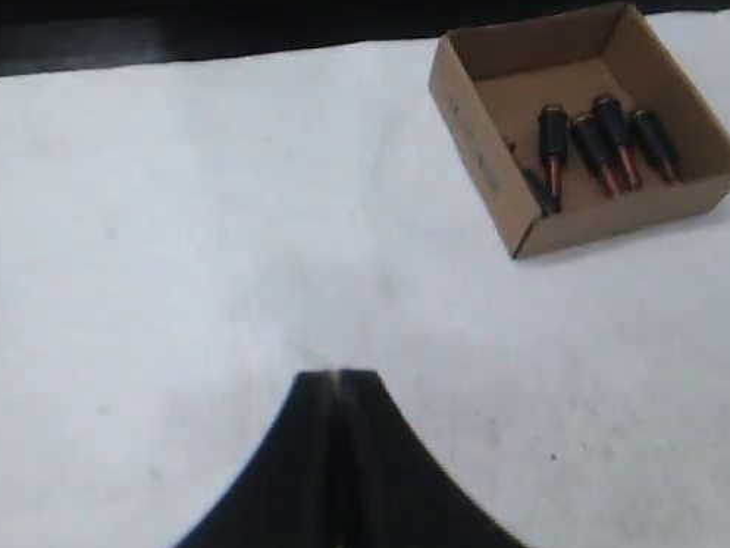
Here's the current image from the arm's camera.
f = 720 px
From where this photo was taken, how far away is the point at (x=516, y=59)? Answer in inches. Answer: ~24.5 in
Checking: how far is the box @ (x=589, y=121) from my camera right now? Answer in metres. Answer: ~0.590 m
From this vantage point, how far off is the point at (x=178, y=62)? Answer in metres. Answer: ~0.591 m
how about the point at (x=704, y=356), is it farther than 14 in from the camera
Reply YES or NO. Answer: YES
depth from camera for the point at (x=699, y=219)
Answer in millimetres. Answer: ~558 mm
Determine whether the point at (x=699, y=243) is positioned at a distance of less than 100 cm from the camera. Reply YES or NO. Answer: YES
